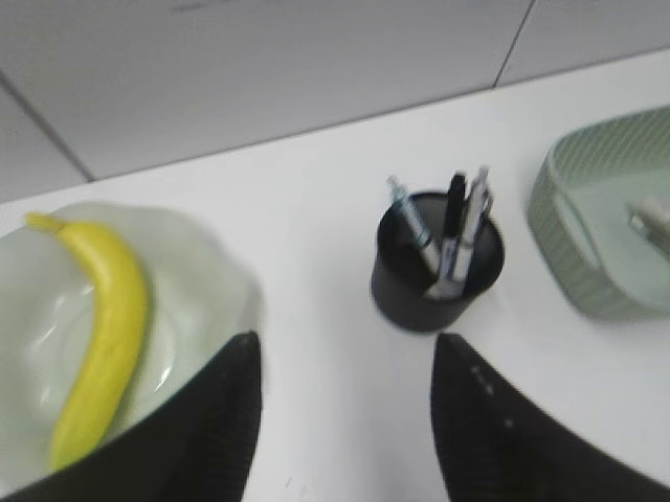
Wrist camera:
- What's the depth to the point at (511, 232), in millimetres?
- 449 mm.
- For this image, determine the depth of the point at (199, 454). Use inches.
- 2.9 in.
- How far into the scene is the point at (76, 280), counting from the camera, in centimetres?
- 40.9 cm.
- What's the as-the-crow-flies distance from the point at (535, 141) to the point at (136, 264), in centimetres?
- 37.0 cm.
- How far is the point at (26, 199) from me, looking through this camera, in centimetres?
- 45.5 cm.
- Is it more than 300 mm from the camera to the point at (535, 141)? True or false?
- True.
